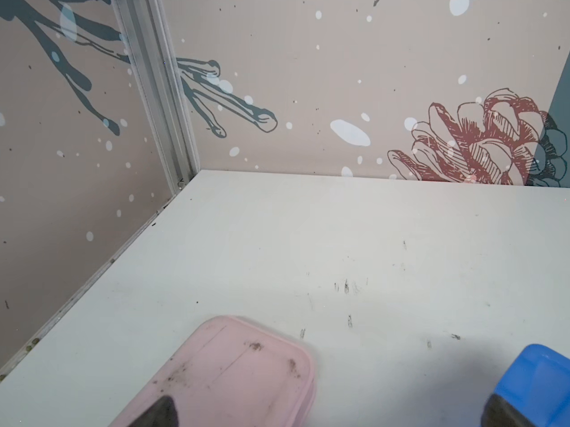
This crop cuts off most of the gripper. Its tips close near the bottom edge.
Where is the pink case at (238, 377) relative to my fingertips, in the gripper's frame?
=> Left 5.3 centimetres, down 6.2 centimetres, forward 6.2 centimetres.
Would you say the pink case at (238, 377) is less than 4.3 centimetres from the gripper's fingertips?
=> No.
